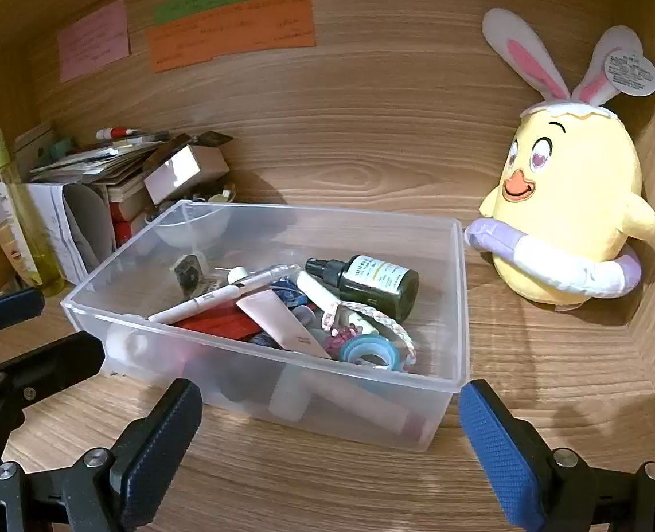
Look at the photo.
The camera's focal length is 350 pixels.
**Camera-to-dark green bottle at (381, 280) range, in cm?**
From the lens, the dark green bottle at (381, 280) is about 25.8 centimetres away.

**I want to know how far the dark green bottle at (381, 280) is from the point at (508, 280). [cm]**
A straight line from the dark green bottle at (381, 280) to the point at (508, 280) would be 11.4 centimetres long.

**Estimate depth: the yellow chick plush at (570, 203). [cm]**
The camera sees the yellow chick plush at (570, 203) at a depth of 20.8 centimetres.

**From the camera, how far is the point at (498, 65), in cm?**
The point at (498, 65) sits 28.6 centimetres from the camera.

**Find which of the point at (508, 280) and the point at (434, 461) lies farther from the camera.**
In terms of distance to the camera, between the point at (508, 280) and the point at (434, 461) the larger belongs to the point at (508, 280).

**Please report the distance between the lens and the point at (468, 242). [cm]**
The depth at the point at (468, 242) is 29.3 centimetres.

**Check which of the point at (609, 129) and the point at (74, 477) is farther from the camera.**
Looking at the point at (609, 129) and the point at (74, 477), the one further back is the point at (609, 129).

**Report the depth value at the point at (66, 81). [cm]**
Relative to the camera, the point at (66, 81) sits at a depth of 36.8 centimetres.

